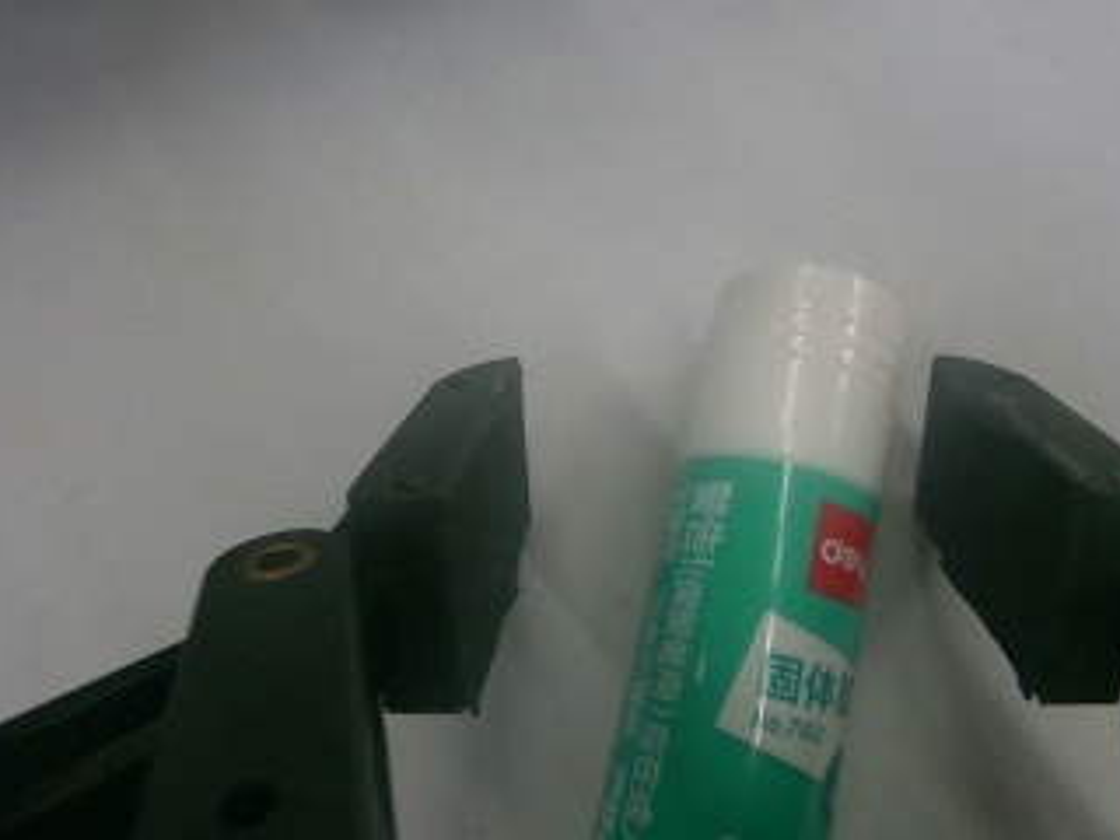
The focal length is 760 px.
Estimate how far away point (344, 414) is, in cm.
11.5
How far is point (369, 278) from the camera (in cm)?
12.4
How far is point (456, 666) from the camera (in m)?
0.069
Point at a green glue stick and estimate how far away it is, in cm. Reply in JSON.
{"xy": [726, 757], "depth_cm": 7.5}
